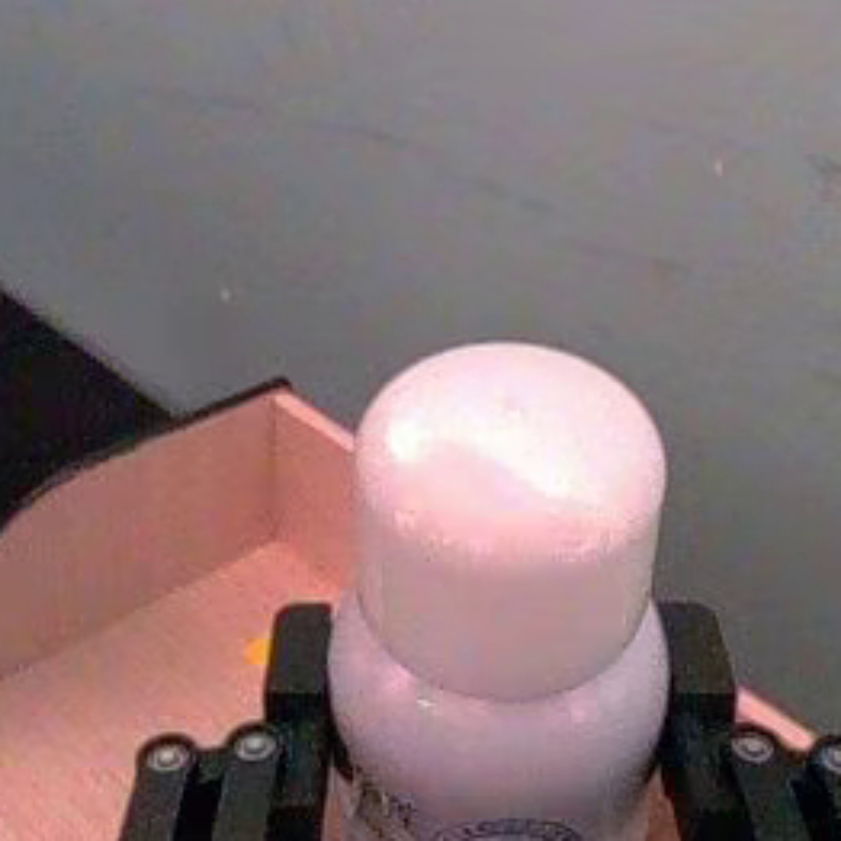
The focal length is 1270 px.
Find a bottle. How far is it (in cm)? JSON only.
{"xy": [495, 640], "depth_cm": 13.0}
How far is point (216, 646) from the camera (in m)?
0.357
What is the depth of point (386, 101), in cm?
44.7
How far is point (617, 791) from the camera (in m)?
0.142
